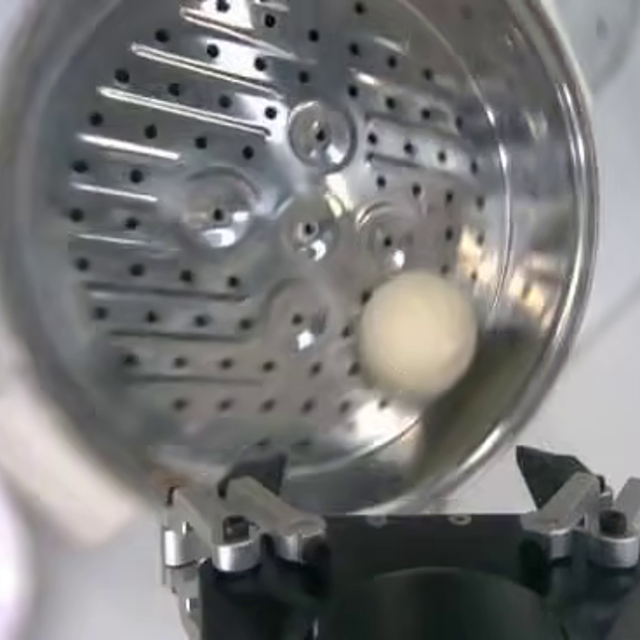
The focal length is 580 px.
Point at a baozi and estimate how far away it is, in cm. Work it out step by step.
Location: (418, 329)
Edge pixels: (391, 398), (441, 277)
Span in pixels = √((441 − 391)² + (398 − 277)²) = 131 px
True span ≈ 7.7 cm
Distance = focal length × true span / span in pixels = 580 × 7.7 / 131 = 34.1 cm
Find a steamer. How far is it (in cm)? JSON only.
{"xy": [166, 159], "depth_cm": 28.6}
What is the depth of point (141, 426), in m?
0.302
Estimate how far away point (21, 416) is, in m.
0.235
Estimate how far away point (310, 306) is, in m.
0.334
